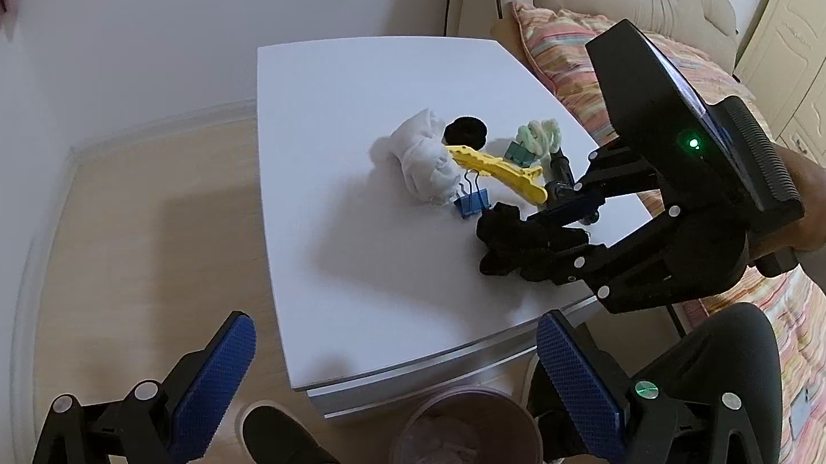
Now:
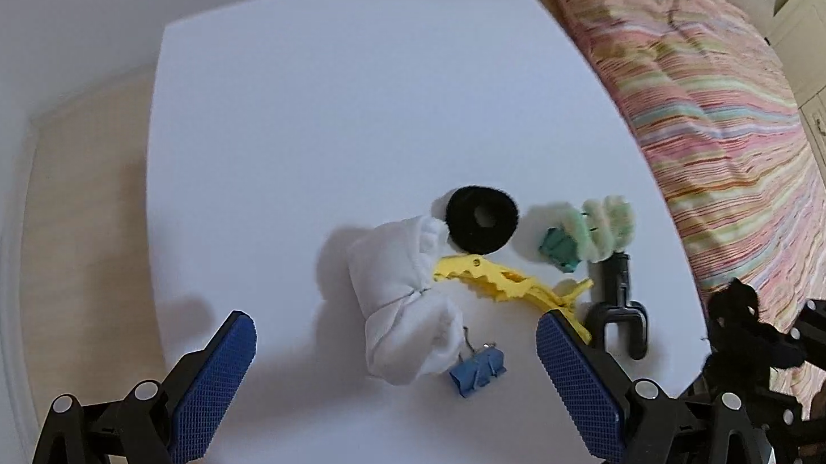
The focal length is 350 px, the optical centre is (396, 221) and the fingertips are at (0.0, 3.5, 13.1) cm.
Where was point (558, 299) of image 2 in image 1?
[519, 171]
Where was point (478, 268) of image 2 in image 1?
[464, 150]
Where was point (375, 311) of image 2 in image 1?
[405, 150]
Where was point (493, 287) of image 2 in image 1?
[475, 159]
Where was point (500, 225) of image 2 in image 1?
[477, 136]
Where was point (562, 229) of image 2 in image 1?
[517, 141]
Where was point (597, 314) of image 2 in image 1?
[551, 186]
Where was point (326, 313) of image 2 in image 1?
[374, 171]
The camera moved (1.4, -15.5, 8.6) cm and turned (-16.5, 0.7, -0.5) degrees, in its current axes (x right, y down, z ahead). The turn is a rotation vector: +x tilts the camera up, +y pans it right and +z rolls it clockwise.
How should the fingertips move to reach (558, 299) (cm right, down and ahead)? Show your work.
Same point in image 1: (519, 171)
Lens distortion: large, but it mostly cancels out here
With the camera's turn undone = (519, 171) rotated by (16.5, -0.7, 0.5) degrees = (526, 62)
Shift in y = 62 - 299 = -237 px
Pixels from centre = 62 - 221 = -159 px
Depth = (focal length · move down - pixels from centre · move ahead) / shift = (350 · (-15.5) - (-159) · 8.6) / (-237) = (-5425 - (-1367.4)) / (-237) = -4057.6 / (-237) = 17.1 cm
Right of the camera ≈ 8.7 cm
Down from the camera ≈ 4.2 cm
From the fingertips = (right, down, depth) - fingertips = (8.7, 4.2, 17.1) - (0.0, 3.5, 13.1) = (8.7, 0.7, 4.0) cm
Is that point where the fingertips would close? no
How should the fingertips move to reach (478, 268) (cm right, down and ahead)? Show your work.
Same point in image 1: (464, 150)
Lens distortion: small
With the camera's turn undone = (464, 150) rotated by (16.5, -0.7, 0.5) degrees = (468, 36)
Shift in y = 36 - 268 = -232 px
Pixels from centre = 36 - 221 = -185 px
Depth = (focal length · move down - pixels from centre · move ahead) / shift = (350 · (-15.5) - (-185) · 8.6) / (-232) = (-5425 - (-1591)) / (-232) = -3834 / (-232) = 16.5 cm
Right of the camera = (x - centre x) · depth / focal length = (478 - 396) · 16.5 / 350 = 3.9 cm
Down from the camera = (y - centre y) · depth / focal length = (268 - 221) · 16.5 / 350 = 2.2 cm
From the fingertips = (right, down, depth) - fingertips = (3.9, 2.2, 16.5) - (0.0, 3.5, 13.1) = (3.9, -1.3, 3.4) cm
Is that point where the fingertips would close? no
